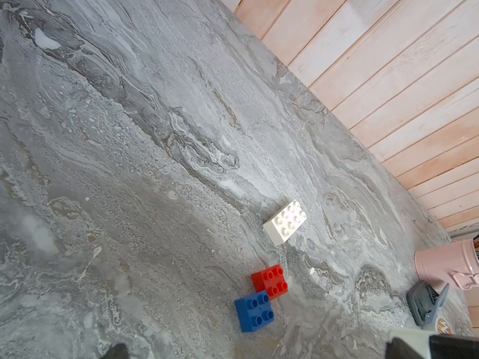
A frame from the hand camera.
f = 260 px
Prompt: For the blue brick @ x=255, y=313, is its width over 6 cm? True or false?
Response: False.

Prompt: Can you tell how far the blue brick @ x=255, y=313 is from the camera (centimetres)?
Response: The depth is 26.3 cm.

